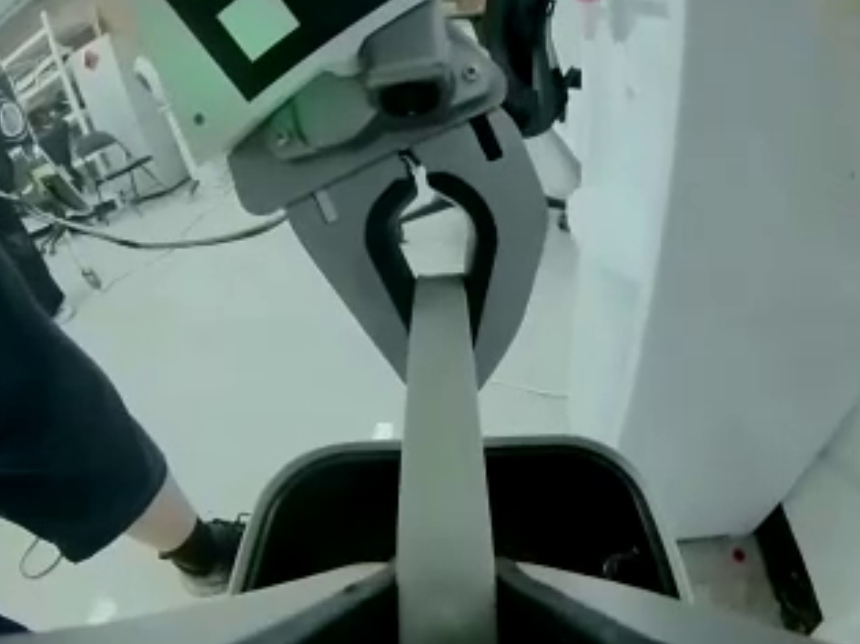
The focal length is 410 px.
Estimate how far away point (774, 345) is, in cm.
31.0
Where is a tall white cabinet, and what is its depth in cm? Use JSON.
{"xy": [771, 96], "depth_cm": 18.8}
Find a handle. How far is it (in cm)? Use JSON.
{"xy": [446, 451], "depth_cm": 11.6}
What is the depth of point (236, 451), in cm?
84.4
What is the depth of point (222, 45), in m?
0.091
